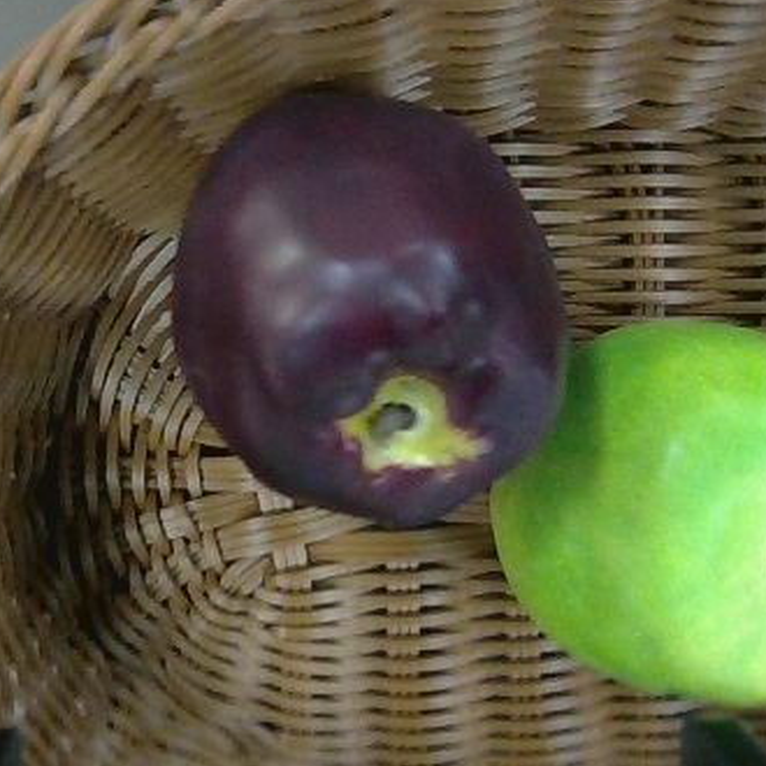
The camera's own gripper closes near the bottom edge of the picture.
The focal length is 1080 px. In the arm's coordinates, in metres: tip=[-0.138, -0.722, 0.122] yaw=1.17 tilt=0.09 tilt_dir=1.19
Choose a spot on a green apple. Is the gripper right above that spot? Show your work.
Green apple: at (706, 532)
Spot straight below the gripper: (276, 544)
Gap right in the picture ≈ 0.074 m
Gap up in the picture ≈ 0.020 m
Picture right, in the arm's axes = (cos(yaw), sin(yaw)) = (cos(1.17), sin(1.17)) = (0.390, 0.921)
Picture up, in the arm's axes = (-sin(yaw), cos(yaw)) = (-0.921, 0.390)
Move = gap right * picture right + gap up * picture up = 0.074 * (0.390, 0.921) + 0.020 * (-0.921, 0.390) = (0.010, 0.076) m
Goal = tip + move = (-0.138, -0.722) + (0.010, 0.076) = (-0.128, -0.646) m
Distance to move = sqrt(0.010^2 + 0.076^2) = 0.077 m
Lined up (within 0.02 m)? 0.077 >= 0.02, so no
